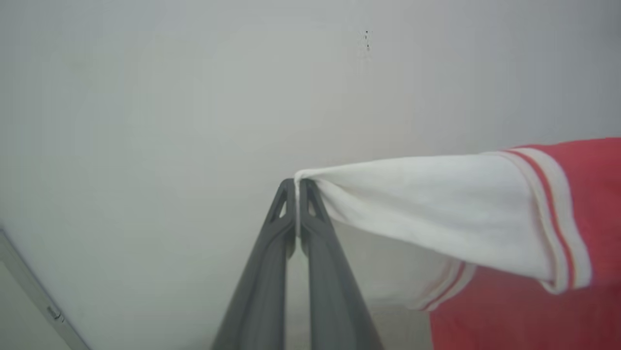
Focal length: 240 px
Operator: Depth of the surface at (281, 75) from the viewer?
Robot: It's roughly 37.9 cm from the lens.
